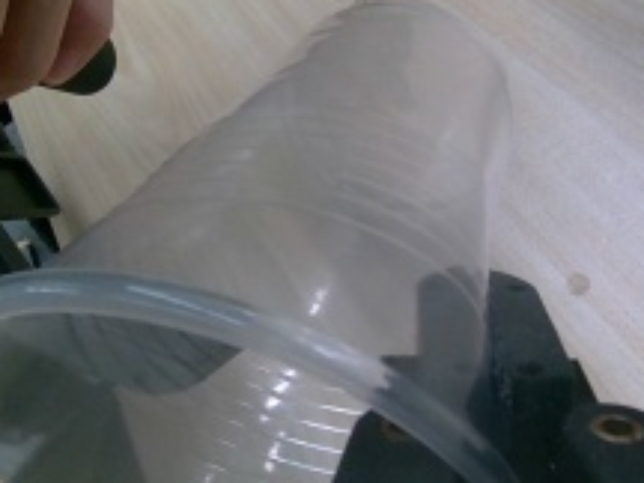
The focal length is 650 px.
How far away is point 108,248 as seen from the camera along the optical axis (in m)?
0.083

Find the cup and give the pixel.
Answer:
(305,207)

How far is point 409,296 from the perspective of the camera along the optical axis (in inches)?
3.40

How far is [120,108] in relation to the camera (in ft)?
1.073

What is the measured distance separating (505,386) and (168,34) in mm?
293

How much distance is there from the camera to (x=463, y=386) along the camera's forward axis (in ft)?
0.260

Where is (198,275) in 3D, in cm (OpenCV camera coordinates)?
(-1.4, 0.4, 7.9)

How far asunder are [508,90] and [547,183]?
37 mm

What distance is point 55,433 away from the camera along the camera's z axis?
0.387 ft

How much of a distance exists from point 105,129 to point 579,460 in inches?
11.91

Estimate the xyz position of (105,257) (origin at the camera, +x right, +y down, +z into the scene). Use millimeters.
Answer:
(-25, 2, 82)

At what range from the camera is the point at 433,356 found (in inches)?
3.15

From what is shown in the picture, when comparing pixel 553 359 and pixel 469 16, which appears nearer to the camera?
pixel 553 359

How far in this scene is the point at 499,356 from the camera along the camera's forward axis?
0.083 m

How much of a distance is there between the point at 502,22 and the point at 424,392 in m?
0.182

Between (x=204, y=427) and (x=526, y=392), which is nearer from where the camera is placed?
(x=526, y=392)

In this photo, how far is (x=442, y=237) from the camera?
0.331 ft

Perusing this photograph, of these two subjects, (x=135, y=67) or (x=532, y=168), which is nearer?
(x=532, y=168)
